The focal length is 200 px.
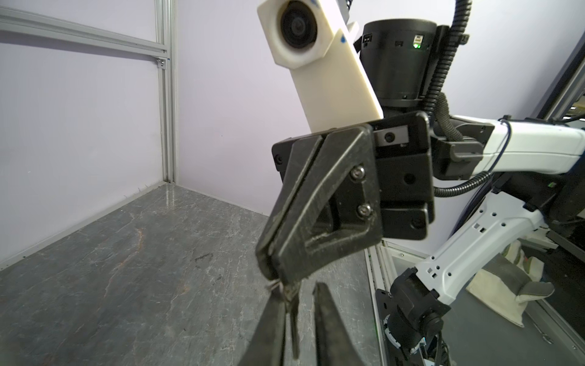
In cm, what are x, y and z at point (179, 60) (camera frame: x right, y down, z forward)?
(-35.7, -34.2, 62.7)

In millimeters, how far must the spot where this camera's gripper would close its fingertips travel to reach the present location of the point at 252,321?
369

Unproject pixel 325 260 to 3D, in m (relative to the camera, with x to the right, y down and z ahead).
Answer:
(0.013, 0.032, 0.088)

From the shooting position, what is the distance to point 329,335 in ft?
0.213

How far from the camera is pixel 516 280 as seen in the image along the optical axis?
58.5 centimetres

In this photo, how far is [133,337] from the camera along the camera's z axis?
0.330 metres

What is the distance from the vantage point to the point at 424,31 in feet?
0.471

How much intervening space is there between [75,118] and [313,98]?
60.2 centimetres

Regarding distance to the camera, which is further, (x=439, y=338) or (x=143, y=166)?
(x=143, y=166)

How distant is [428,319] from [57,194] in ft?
2.589

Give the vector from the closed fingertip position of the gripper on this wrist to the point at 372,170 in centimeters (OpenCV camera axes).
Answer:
(4.0, -5.5, 1.3)

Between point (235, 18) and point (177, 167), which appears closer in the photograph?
point (235, 18)

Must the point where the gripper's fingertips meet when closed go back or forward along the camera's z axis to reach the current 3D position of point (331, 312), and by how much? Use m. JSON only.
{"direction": "back", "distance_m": 0.021}

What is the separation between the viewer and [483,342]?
46.5 cm

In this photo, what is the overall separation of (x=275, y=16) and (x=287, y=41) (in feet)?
0.038

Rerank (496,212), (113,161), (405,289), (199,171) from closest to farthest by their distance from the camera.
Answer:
(496,212), (405,289), (113,161), (199,171)

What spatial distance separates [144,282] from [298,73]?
0.486 m

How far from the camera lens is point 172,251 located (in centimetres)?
48.3

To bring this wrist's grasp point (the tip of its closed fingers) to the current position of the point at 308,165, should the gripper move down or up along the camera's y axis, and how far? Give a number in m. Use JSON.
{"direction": "up", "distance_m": 0.058}

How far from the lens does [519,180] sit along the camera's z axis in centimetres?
32.4

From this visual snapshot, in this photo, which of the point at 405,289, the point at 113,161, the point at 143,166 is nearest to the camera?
the point at 405,289

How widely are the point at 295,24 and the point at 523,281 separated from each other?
34.48 inches

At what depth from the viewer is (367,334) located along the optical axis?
42.3cm

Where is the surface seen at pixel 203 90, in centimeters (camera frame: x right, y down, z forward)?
(-28.9, -26.4, 64.4)

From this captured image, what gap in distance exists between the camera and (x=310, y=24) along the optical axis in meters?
0.102

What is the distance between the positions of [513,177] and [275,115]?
0.542 m

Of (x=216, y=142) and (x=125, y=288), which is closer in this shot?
(x=125, y=288)
